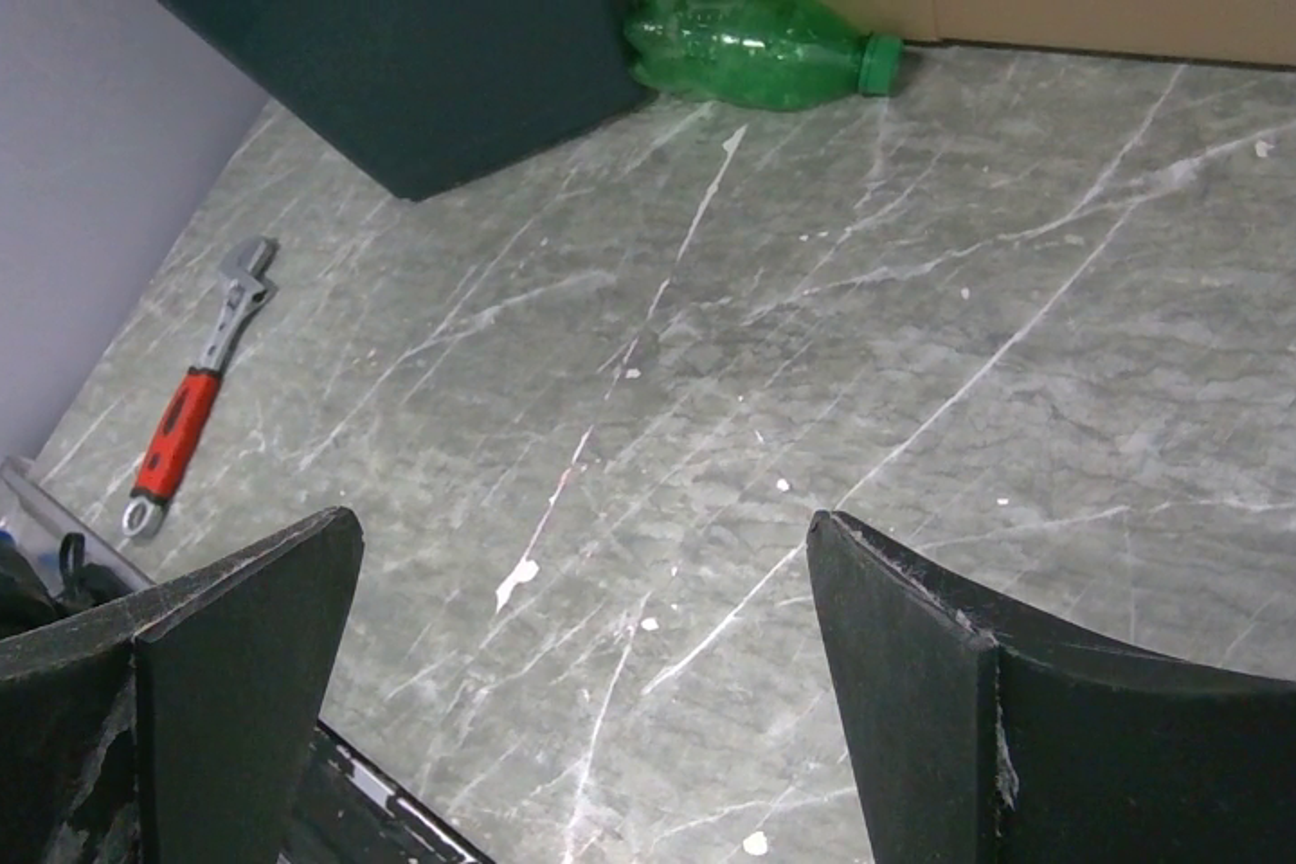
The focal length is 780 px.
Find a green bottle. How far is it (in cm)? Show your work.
Position in the image: (771, 54)
Edges: (639, 54), (899, 54)
Size in pixels = 899 - 639 = 260 px
Actual size ≈ 15.2 cm
Depth = focal length · actual size / size in pixels = 780 · 15.2 / 260 = 45.6 cm
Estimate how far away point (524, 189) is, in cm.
54.6
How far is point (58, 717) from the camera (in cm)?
7.0
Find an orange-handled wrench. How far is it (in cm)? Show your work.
Position in the image: (177, 432)
Edges: (143, 536), (261, 238)
Size in pixels = √((261 - 143)² + (536 - 238)²) = 321 px
Actual size ≈ 24.9 cm
Depth = focal length · actual size / size in pixels = 780 · 24.9 / 321 = 60.5 cm
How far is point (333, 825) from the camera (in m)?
0.414
